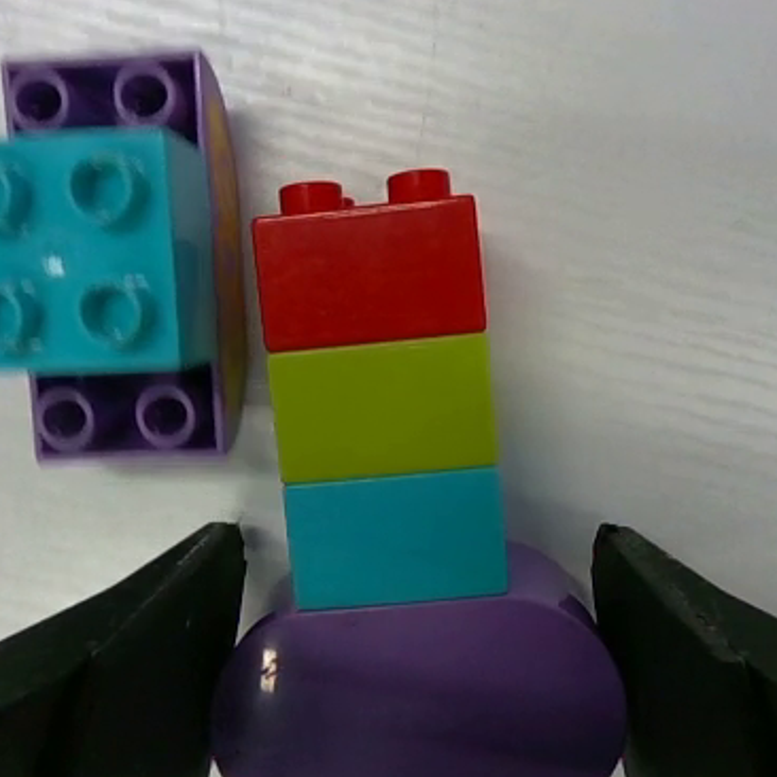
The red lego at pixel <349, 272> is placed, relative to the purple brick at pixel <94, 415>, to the right in this shot.
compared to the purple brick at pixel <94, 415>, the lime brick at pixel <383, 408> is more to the right in this shot.
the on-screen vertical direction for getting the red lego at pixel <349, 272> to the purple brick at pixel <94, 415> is down
